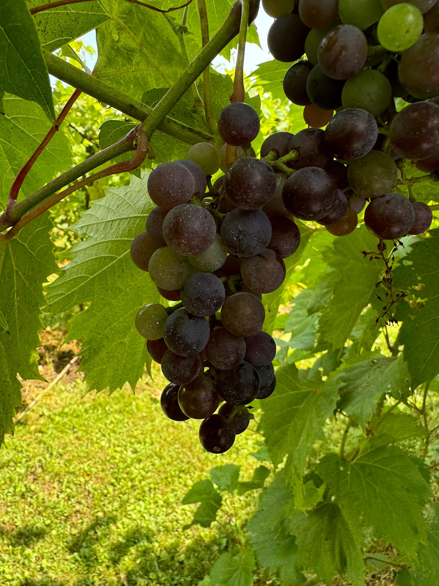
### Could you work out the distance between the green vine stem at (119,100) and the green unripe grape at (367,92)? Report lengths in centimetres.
about 9.4 centimetres

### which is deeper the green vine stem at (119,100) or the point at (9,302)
the point at (9,302)

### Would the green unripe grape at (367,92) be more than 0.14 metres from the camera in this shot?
yes

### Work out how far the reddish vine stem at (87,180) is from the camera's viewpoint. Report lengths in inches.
about 9.2 inches

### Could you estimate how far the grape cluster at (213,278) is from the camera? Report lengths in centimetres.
about 22.7 centimetres

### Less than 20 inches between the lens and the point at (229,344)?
yes

